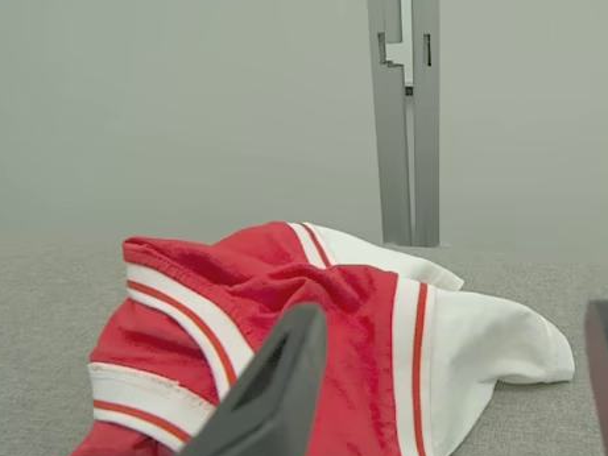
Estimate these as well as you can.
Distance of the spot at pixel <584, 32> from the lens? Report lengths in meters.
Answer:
0.688
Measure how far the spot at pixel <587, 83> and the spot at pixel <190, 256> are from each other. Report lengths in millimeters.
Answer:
567
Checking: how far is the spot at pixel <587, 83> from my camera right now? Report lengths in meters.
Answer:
0.705
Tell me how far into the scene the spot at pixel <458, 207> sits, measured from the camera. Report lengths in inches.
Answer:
32.0
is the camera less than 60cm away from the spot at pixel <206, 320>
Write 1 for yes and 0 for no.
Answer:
1
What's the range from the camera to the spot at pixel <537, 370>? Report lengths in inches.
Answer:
12.5
